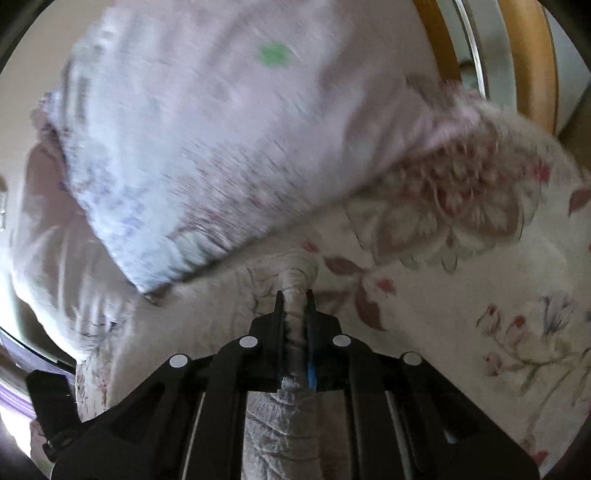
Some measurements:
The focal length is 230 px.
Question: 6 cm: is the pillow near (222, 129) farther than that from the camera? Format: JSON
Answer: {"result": true}

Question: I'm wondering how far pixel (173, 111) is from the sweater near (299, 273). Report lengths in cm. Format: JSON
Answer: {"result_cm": 15.6}

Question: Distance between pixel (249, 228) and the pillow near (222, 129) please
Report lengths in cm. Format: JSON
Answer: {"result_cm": 8.5}

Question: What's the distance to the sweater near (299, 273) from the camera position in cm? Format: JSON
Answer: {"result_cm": 15.2}

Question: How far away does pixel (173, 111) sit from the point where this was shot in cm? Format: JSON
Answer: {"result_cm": 13.6}

